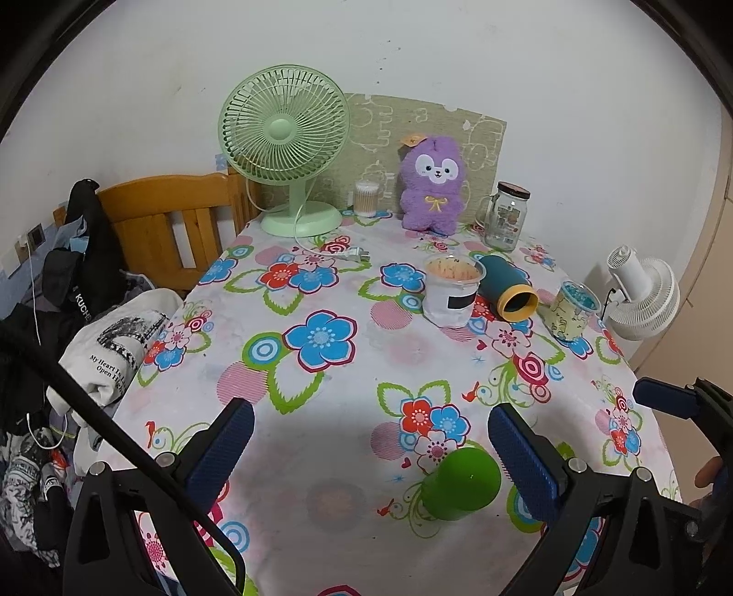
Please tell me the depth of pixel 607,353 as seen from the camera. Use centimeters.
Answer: Approximately 33.4 centimeters
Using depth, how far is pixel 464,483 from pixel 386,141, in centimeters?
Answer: Approximately 63.4 centimeters
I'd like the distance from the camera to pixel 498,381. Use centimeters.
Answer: Approximately 29.0 centimeters
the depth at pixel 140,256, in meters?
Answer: Approximately 0.674 meters
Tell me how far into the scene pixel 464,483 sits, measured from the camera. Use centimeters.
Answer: Approximately 16.4 centimeters
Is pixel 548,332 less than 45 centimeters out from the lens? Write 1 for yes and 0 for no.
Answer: 1
